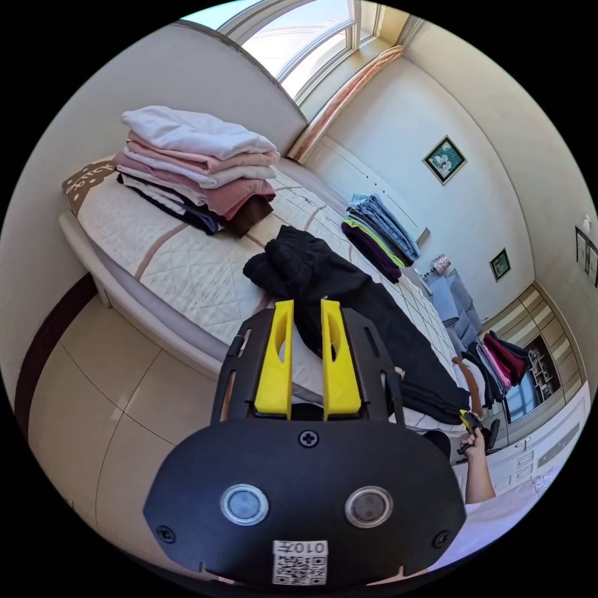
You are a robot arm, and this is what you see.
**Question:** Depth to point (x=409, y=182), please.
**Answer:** about 1615 mm

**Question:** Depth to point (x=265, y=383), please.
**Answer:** about 72 mm

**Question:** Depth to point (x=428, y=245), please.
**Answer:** about 2024 mm

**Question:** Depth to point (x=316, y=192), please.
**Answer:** about 1037 mm

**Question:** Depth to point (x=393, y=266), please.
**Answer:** about 741 mm

